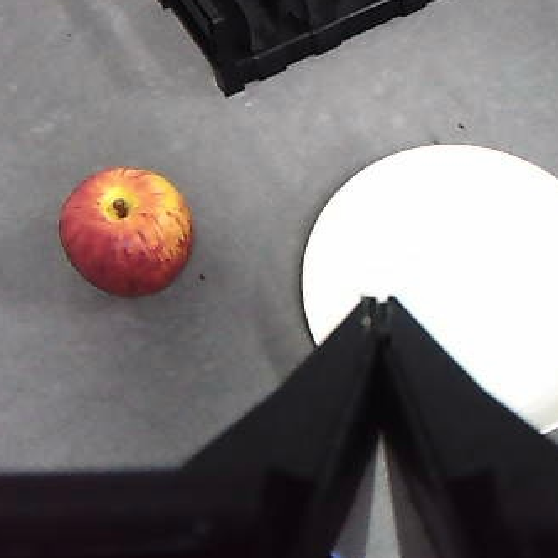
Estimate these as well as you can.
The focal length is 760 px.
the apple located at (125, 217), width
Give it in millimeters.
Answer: Something like 73 millimeters.
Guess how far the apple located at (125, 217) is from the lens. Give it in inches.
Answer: Approximately 17.4 inches.
